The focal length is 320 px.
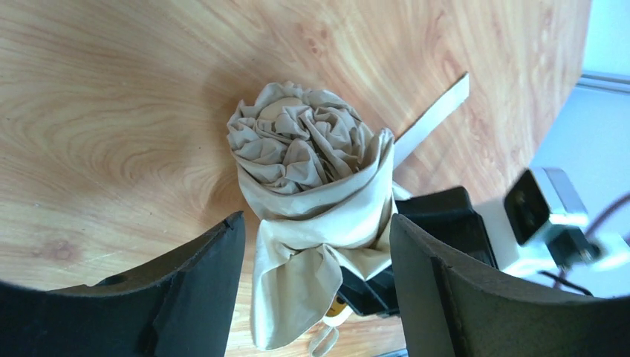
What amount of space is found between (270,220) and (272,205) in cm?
1.0

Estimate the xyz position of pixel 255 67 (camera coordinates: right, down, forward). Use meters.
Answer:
(-0.035, -0.062, 0.173)

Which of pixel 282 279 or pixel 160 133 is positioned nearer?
pixel 160 133

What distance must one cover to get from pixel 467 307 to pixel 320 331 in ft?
0.999

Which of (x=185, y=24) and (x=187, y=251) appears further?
(x=185, y=24)

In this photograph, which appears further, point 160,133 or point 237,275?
point 160,133

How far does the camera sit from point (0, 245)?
12.7 centimetres

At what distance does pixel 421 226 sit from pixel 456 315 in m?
0.167

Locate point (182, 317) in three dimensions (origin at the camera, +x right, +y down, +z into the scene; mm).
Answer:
(-34, 33, 79)

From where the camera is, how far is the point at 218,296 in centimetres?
10.6

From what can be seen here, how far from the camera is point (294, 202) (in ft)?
0.500

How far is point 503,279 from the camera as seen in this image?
0.079 meters

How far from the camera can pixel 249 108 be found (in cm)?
16.6

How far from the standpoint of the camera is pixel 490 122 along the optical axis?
452 millimetres

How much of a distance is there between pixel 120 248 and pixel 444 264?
15.3 cm

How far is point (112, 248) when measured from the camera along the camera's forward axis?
15.8 cm

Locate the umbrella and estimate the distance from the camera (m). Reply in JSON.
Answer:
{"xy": [313, 172], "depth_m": 0.153}

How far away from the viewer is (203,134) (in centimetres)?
16.8
